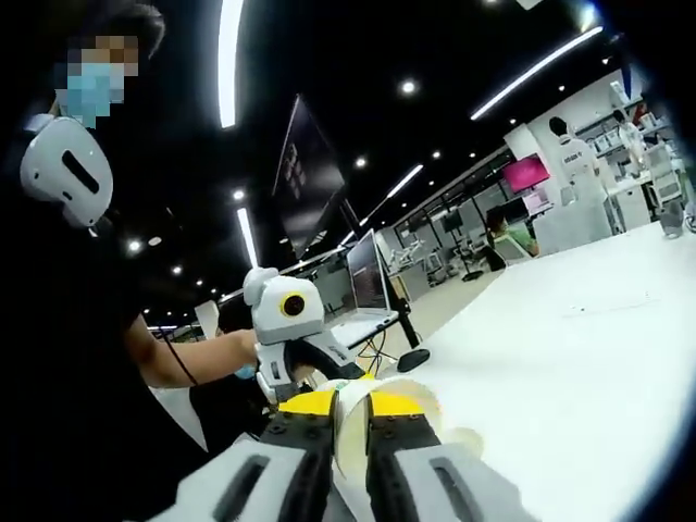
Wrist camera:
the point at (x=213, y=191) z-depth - 7 feet.
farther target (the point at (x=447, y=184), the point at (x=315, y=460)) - The point at (x=447, y=184).
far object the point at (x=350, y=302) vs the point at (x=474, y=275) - The point at (x=350, y=302).
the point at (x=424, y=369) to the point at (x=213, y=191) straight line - 9 feet.
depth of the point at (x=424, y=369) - 2 feet.
